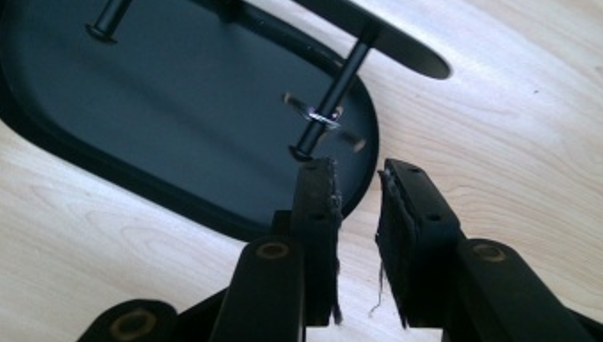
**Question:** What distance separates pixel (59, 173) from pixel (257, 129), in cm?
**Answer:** Around 15.7cm.

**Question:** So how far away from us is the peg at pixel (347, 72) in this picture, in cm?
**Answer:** About 10.8cm from the camera.

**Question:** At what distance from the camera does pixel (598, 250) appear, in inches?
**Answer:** 12.1in.

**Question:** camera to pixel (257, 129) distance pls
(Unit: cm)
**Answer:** 30.1cm.

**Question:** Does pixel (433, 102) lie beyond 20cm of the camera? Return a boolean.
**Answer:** True

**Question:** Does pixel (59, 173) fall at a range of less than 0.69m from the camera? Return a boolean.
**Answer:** True

